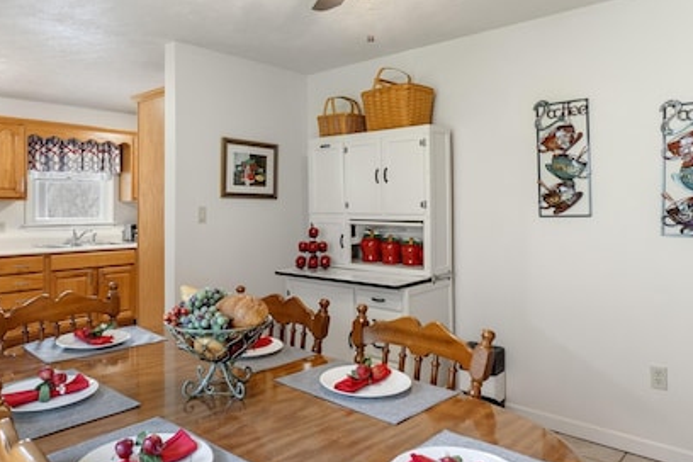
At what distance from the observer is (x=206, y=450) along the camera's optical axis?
1.12 meters

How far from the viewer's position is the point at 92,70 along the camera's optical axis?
152 inches

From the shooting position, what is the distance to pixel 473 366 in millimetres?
1540

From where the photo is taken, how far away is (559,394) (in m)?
3.09

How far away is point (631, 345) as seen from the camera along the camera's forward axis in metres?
2.85

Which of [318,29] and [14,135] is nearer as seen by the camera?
[318,29]

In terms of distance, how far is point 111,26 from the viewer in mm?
2917

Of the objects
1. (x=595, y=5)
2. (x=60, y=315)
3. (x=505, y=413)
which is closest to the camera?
(x=505, y=413)

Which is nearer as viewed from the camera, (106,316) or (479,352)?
(479,352)

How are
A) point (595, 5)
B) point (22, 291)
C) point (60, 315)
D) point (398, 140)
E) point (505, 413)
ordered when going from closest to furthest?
point (505, 413) < point (60, 315) < point (595, 5) < point (398, 140) < point (22, 291)

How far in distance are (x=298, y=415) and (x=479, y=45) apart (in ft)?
8.77

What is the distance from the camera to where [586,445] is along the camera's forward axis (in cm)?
295

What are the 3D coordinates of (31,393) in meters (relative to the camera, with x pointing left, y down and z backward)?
(0.85, 0.43, -1.39)

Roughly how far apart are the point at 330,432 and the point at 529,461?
440mm

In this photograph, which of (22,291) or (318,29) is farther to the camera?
(22,291)

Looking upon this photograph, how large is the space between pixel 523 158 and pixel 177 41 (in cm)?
228

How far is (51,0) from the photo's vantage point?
2.54m

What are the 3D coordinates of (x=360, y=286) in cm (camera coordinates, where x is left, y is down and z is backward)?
(-8, 33, -323)

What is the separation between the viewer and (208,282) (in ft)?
11.5

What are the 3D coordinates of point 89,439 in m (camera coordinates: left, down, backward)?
(0.59, 0.48, -1.20)

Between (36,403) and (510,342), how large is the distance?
2.61 m

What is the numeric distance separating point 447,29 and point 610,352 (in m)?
2.04

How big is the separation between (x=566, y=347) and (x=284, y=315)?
1739 mm
